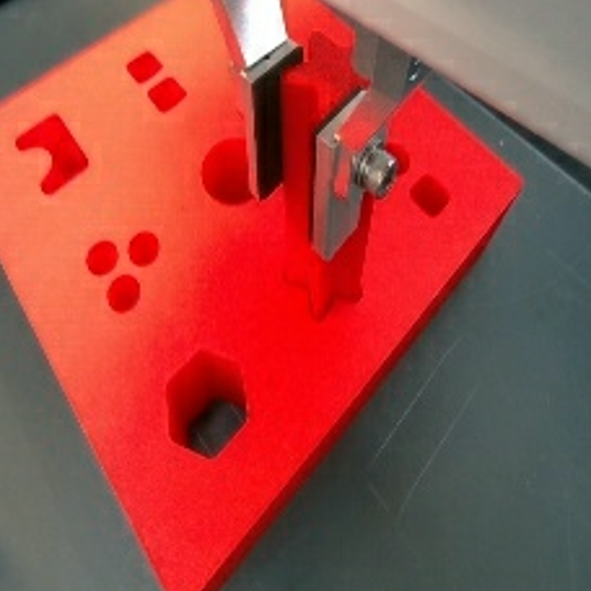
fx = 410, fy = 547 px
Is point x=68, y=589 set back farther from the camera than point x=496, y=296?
No.

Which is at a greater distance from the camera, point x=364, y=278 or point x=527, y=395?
point x=527, y=395

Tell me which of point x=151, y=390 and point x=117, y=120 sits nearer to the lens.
point x=151, y=390

